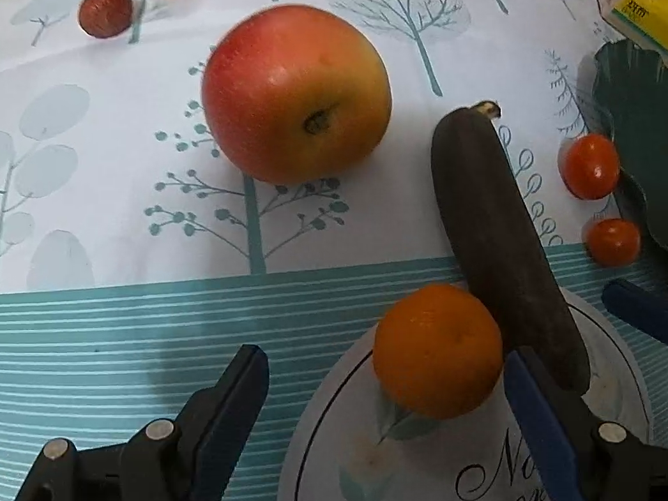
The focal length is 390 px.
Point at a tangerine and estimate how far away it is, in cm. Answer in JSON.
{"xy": [439, 349], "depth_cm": 11.8}
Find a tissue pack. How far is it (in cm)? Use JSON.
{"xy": [655, 9], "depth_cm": 26.4}
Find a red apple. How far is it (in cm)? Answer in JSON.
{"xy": [295, 92], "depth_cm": 11.2}
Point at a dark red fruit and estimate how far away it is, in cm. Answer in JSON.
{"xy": [105, 10], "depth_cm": 13.8}
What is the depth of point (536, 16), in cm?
26.0
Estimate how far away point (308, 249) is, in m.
0.154
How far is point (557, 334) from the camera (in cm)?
14.1
